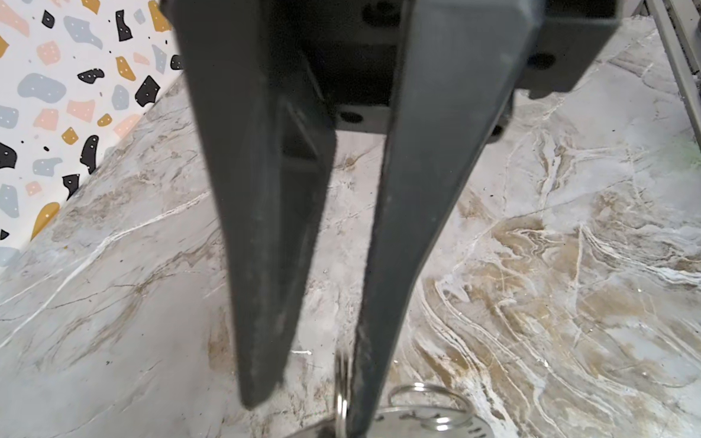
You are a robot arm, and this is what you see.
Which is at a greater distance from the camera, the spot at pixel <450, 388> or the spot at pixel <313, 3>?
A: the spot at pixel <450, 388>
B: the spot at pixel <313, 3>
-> A
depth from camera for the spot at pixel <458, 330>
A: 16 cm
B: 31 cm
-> B
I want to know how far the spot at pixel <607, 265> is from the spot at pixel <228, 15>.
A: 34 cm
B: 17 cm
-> A
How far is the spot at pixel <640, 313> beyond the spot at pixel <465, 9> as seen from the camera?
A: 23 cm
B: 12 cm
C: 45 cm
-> A
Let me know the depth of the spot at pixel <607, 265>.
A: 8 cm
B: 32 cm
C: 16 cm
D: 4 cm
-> B
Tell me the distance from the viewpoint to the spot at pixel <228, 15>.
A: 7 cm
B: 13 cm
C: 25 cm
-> A
